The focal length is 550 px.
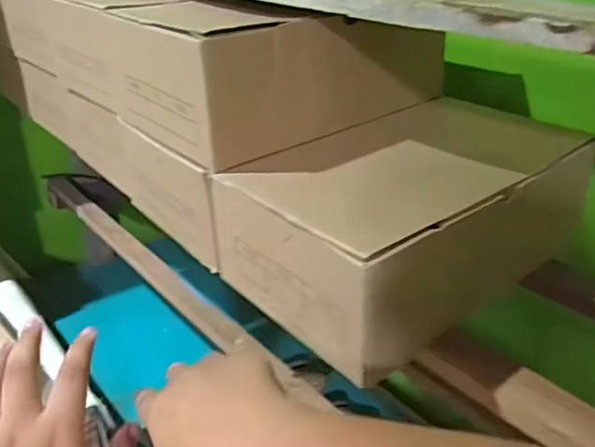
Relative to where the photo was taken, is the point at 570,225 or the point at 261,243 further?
the point at 570,225

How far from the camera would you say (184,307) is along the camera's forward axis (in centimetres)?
83.6

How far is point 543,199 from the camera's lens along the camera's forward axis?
46.6 cm

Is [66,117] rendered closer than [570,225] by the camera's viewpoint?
No

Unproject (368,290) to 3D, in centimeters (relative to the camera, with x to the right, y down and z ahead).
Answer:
(4.7, 4.4, 36.6)

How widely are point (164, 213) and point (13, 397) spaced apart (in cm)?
31.2

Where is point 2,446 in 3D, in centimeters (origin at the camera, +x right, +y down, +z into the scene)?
(-15.6, 11.7, 29.2)

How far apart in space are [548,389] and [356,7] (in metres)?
0.314

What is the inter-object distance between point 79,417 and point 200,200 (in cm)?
24.3

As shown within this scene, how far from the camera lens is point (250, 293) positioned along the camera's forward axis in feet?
1.642

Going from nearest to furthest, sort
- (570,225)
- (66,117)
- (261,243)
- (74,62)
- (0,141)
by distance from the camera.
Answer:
(261,243) < (570,225) < (74,62) < (66,117) < (0,141)

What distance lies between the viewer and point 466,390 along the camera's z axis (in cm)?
40.9

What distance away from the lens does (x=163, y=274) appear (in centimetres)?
86.8

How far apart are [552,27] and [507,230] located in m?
0.174

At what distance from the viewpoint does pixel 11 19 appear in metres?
0.831

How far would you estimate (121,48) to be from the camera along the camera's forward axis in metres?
0.544

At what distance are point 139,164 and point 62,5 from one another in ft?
0.665

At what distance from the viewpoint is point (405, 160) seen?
0.520 metres

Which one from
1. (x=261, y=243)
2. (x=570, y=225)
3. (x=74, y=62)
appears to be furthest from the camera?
(x=74, y=62)

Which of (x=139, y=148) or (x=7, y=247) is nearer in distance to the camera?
(x=139, y=148)

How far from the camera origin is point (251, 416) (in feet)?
0.876

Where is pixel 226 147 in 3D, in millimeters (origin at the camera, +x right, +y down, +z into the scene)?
(-61, -65, 475)

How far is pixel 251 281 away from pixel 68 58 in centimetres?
40.3
